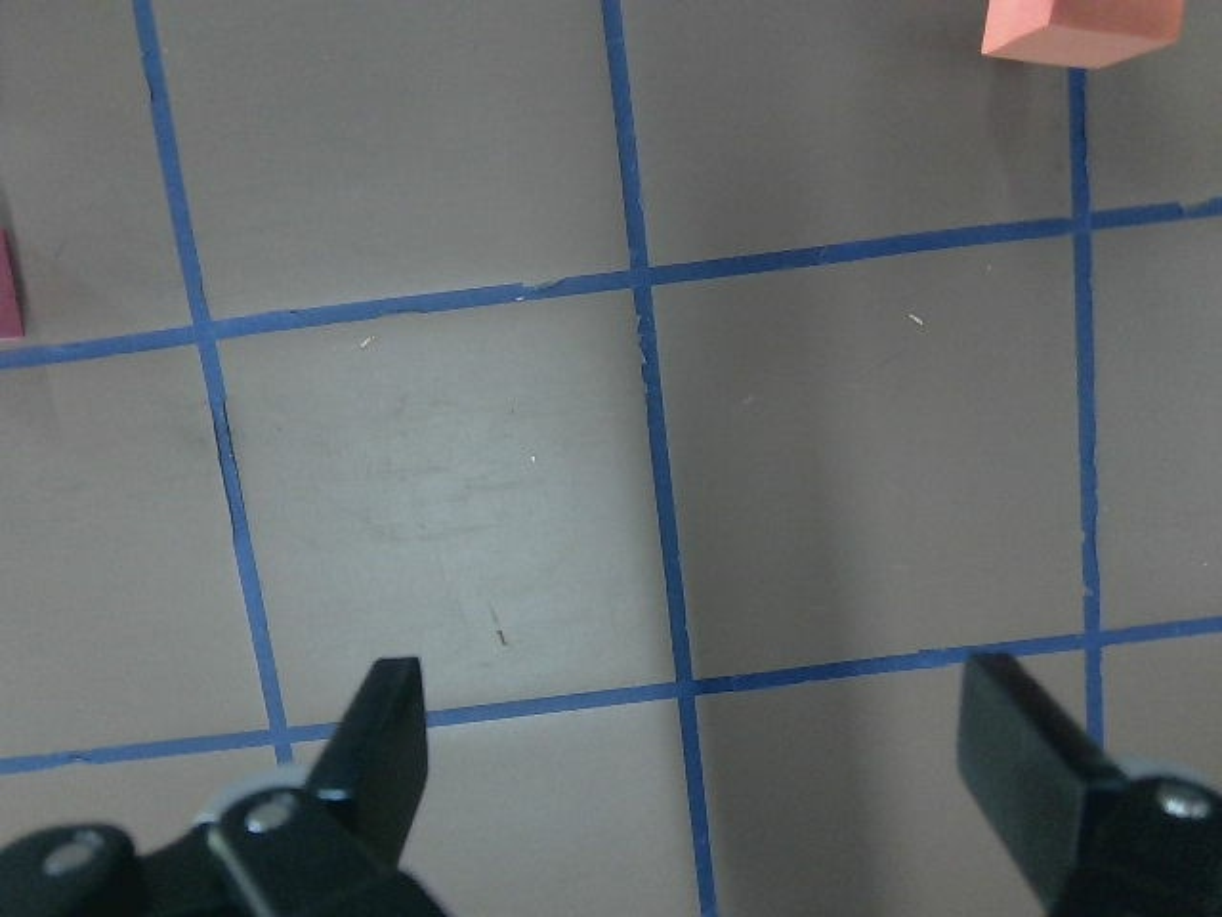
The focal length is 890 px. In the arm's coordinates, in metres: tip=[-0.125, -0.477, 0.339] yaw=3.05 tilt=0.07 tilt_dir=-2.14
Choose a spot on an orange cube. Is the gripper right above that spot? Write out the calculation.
Orange cube: pixel (1066, 33)
Going straight down, the gripper lands at: (642, 435)
Gap right in the image ≈ 0.190 m
Gap up in the image ≈ 0.189 m
Image right, in the arm's axes = (cos(yaw), sin(yaw)) = (cos(3.05), sin(3.05)) = (-0.996, 0.091)
Image up, in the arm's axes = (-sin(yaw), cos(yaw)) = (-0.091, -0.996)
Move = gap right × image right + gap up × image up = 0.190 × (-0.996, 0.091) + 0.189 × (-0.091, -0.996) = (-0.206, -0.171) m
Goal = tip + move = (-0.125, -0.477) + (-0.206, -0.171) = (-0.331, -0.648) m
Length of the move = √((-0.206)² + (-0.171)²) = 0.268 m
Lined up (within 0.02 m)? 0.268 ≥ 0.02, so no
